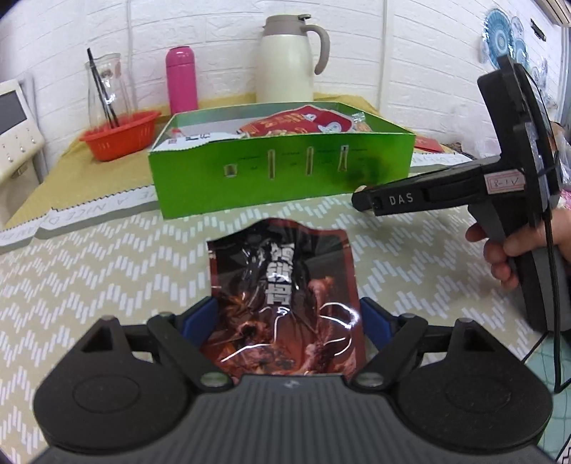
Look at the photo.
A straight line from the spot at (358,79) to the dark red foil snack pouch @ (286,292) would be 72 centimetres long.
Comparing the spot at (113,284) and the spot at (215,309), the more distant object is the spot at (113,284).
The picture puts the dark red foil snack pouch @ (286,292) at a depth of 15 centimetres.
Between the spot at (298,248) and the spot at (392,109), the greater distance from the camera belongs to the spot at (392,109).
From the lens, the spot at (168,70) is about 42 centimetres away.
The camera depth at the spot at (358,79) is 65 centimetres.
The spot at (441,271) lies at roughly 19 centimetres from the camera.
